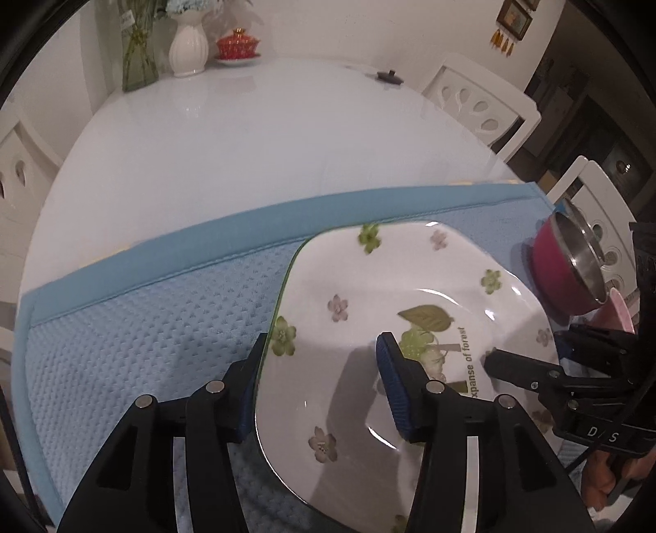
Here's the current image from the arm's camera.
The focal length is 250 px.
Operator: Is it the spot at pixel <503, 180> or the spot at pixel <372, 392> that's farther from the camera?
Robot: I'd go with the spot at pixel <503, 180>.
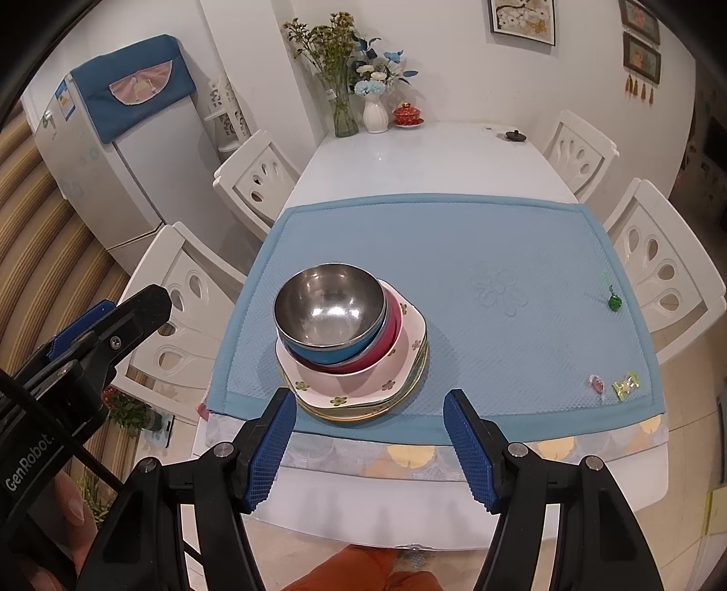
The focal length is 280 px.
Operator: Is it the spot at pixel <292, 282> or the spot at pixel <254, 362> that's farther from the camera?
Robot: I'd go with the spot at pixel <254, 362>.
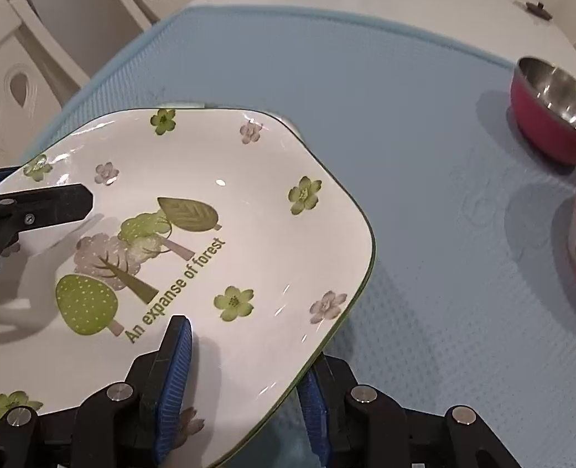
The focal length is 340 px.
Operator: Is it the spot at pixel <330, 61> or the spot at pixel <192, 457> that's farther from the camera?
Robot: I'd go with the spot at pixel <330, 61>.
